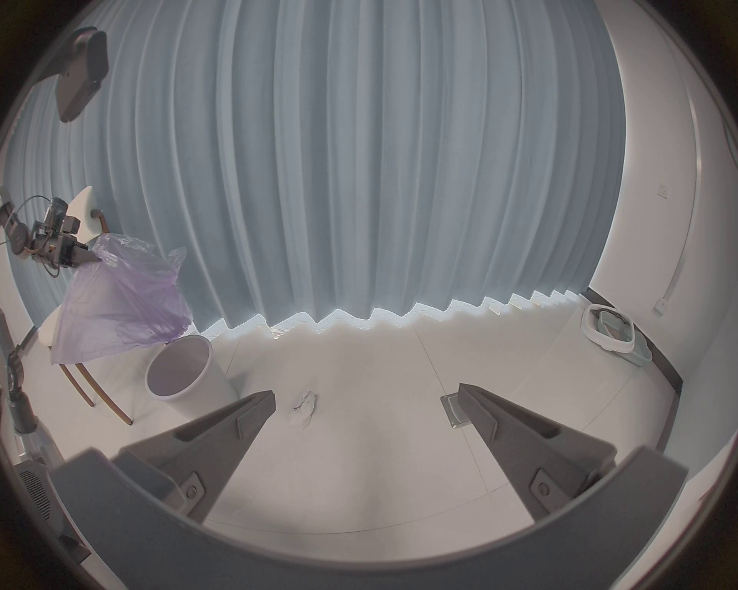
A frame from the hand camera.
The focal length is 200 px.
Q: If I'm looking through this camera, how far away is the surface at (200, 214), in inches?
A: roughly 21.3 inches
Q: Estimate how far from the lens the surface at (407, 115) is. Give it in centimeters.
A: roughly 49.5 centimeters
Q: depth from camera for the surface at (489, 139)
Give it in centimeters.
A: roughly 55.2 centimeters
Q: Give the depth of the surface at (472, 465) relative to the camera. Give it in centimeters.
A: roughly 40.5 centimeters
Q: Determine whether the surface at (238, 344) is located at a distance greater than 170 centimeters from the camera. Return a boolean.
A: false
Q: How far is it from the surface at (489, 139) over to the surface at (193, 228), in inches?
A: roughly 44.3 inches
